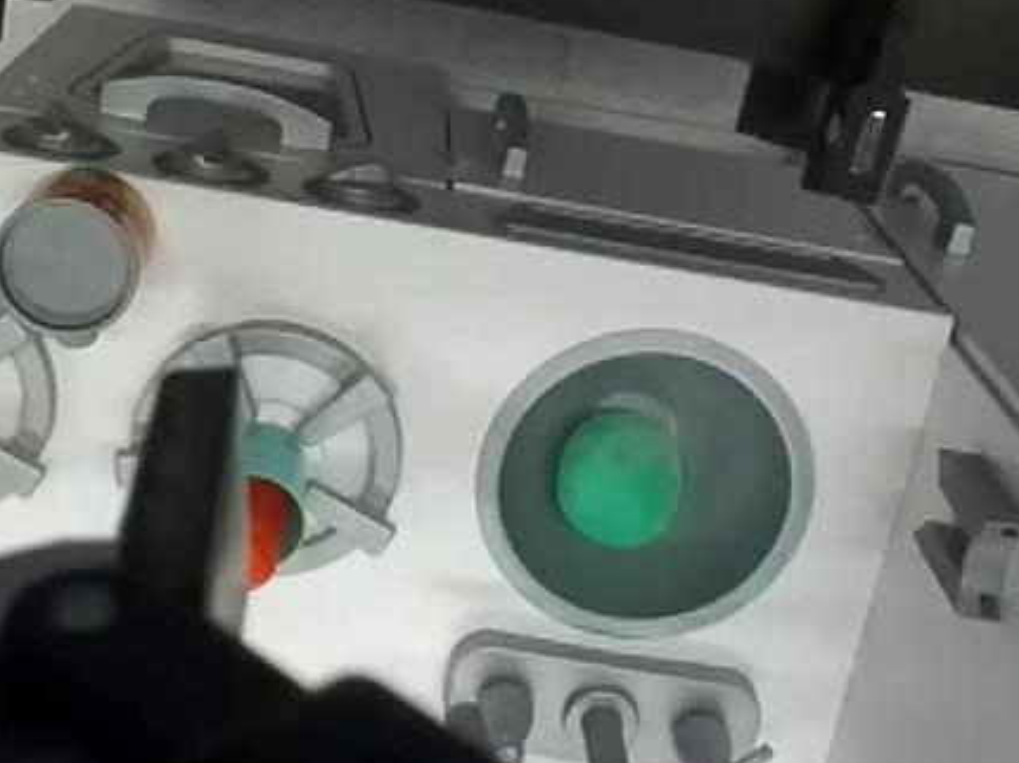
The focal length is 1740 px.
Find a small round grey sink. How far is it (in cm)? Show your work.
Location: (747, 503)
Endpoints: (477, 484), (811, 484)
Apparent size = 811 − 477 = 334 px
True size ≈ 16.2 cm
Distance from the camera = focal length × true size / apparent size = 1740 × 16.2 / 334 = 84.4 cm
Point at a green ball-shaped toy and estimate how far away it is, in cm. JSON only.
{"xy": [619, 482], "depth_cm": 84.7}
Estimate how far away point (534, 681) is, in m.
0.869
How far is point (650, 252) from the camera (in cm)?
84.7
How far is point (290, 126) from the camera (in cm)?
93.0
